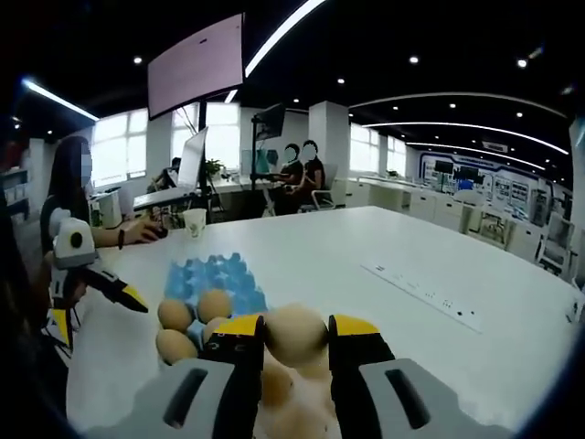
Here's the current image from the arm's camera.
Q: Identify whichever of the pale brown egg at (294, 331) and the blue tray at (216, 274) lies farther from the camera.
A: The blue tray
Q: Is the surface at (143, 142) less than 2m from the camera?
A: No
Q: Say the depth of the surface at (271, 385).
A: ~0.112m
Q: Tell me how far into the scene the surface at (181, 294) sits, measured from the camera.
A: ~0.238m
